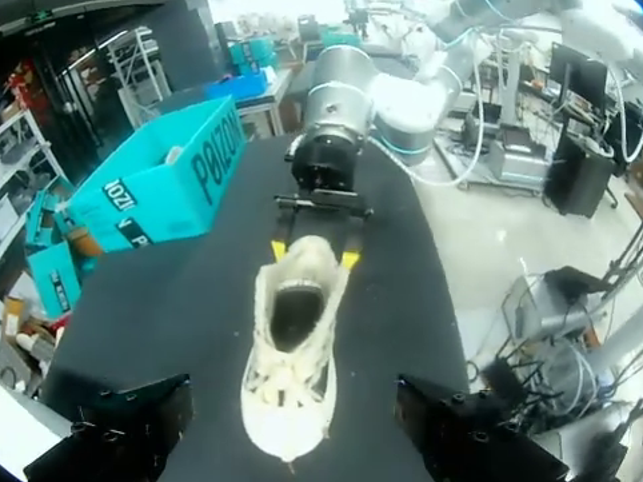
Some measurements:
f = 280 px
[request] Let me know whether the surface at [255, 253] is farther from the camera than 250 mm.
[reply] yes
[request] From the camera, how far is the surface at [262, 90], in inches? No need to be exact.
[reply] 52 in
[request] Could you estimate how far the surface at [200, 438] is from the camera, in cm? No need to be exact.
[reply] 24 cm
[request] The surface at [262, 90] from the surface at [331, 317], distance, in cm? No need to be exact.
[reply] 142 cm
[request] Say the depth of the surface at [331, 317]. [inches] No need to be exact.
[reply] 9 in
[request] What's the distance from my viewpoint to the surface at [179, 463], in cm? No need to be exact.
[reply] 21 cm
